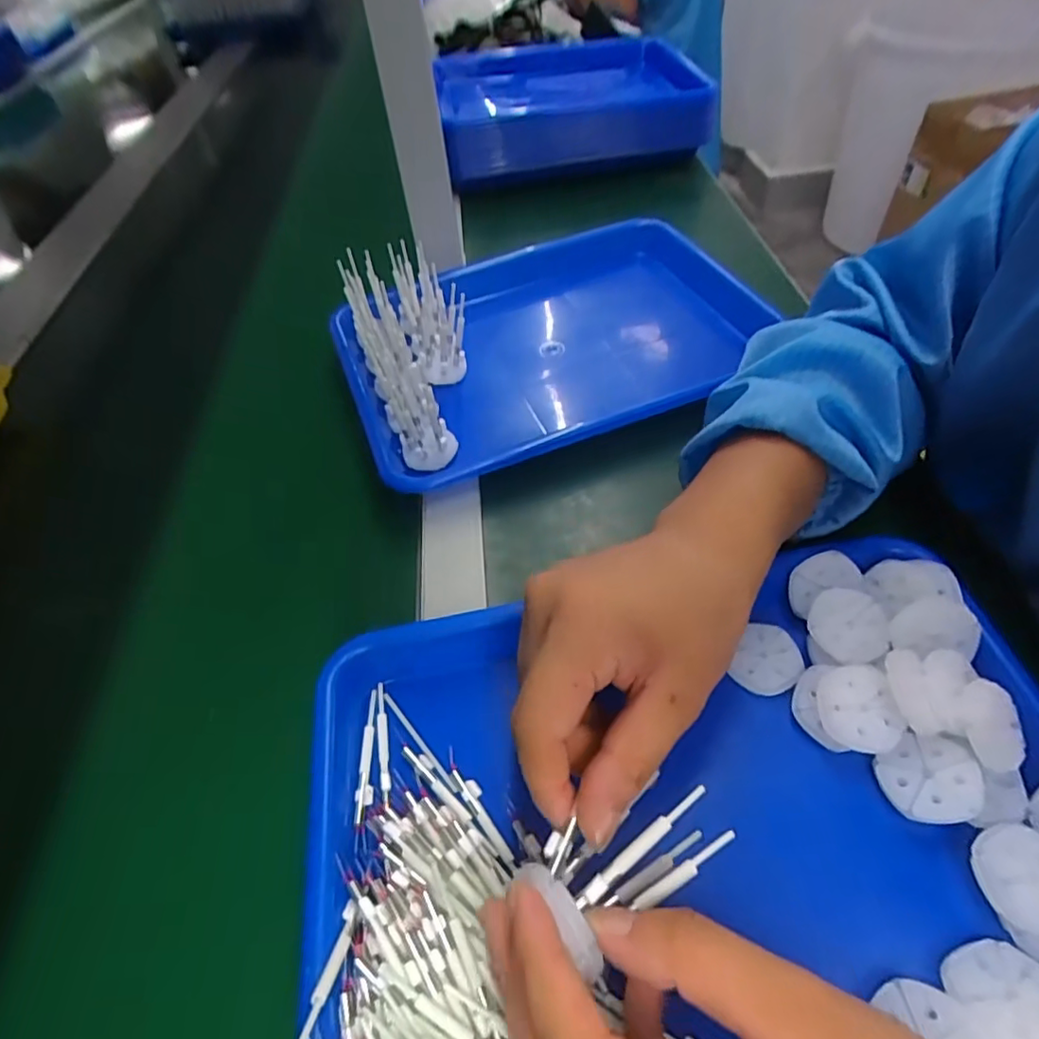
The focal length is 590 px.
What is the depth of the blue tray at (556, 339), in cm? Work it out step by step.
Edge pixels: (367, 443), (776, 311)
Real span ≈ 36.1 cm
Span in pixels = sqrt((776 - 367)^2 + (443 - 311)^2) = 430 px
Distance from the camera = focal length * real span / span in pixels = 590 * 36.1 / 430 = 49.5 cm
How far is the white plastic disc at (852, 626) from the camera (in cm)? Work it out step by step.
Edge pixels: (807, 626), (888, 626)
Real span ≈ 4.1 cm
Span in pixels = 888 - 807 = 81 px
Distance from the camera = focal length * real span / span in pixels = 590 * 4.1 / 81 = 29.9 cm
